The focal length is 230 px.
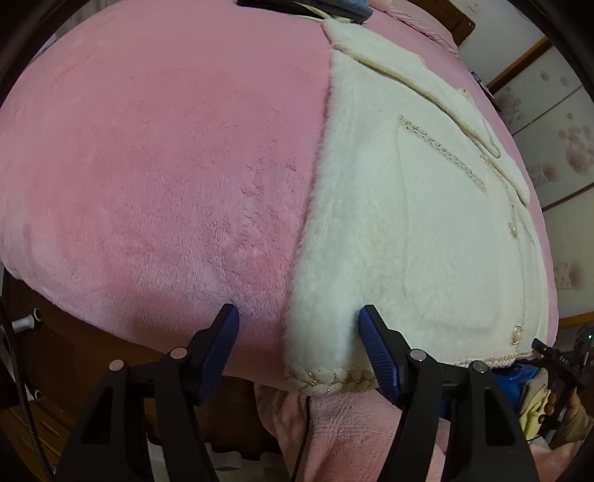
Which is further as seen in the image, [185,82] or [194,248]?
[185,82]

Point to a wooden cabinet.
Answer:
(56, 371)

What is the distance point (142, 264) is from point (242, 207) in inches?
2.46

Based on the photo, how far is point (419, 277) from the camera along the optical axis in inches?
5.33

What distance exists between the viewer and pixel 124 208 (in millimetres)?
102

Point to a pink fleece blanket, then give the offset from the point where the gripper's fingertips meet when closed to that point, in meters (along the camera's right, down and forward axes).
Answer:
(149, 167), offset (-0.087, -0.085, -0.021)

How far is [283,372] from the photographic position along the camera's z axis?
107mm

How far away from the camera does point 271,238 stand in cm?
11.7

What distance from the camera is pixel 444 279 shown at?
0.144m

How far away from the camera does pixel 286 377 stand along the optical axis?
0.105m

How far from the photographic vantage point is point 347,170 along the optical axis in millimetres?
133

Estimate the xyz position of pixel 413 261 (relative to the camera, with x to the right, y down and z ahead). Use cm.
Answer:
(7.7, 0.7, 13.6)

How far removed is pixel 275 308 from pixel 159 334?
6.4cm

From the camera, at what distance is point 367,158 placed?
0.141 metres

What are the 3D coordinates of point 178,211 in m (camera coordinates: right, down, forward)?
(-0.063, -0.021, 0.110)

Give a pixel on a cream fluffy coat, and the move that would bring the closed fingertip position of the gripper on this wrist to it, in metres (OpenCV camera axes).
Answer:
(408, 223), offset (0.078, -0.054, 0.011)

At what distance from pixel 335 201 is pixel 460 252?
0.128 meters

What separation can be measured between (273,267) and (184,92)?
0.149 metres

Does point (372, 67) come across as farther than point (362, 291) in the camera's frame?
Yes
